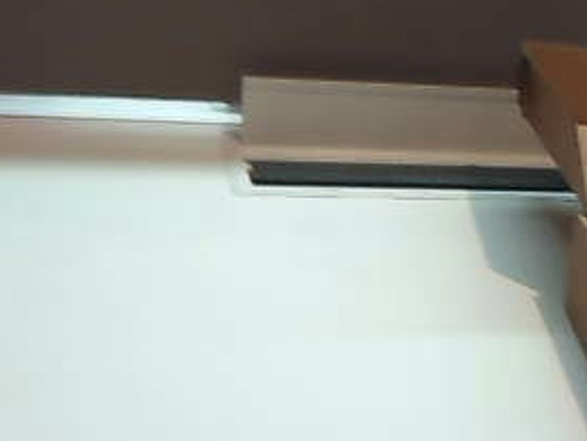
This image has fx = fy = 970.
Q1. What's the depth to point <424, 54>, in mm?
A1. 808 millimetres

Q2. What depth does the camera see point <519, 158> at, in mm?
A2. 805 millimetres

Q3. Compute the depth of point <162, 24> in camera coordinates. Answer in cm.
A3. 77.2 centimetres

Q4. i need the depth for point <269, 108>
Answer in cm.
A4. 77.3 centimetres

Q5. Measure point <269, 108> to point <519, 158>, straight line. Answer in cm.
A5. 21.4 centimetres

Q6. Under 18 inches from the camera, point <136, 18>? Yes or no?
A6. no

